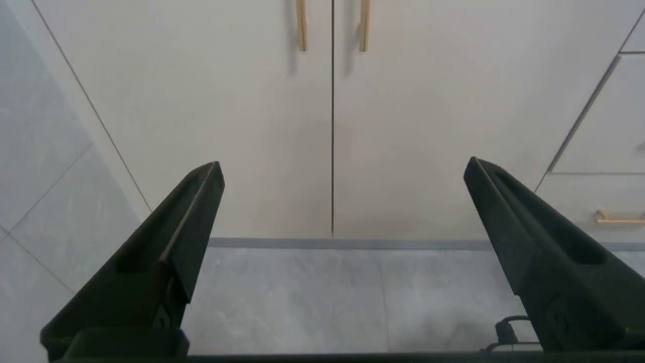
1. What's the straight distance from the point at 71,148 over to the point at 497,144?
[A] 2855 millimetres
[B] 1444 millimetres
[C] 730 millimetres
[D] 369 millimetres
[C] 730 millimetres
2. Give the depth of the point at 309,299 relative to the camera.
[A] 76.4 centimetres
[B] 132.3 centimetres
[A] 76.4 centimetres
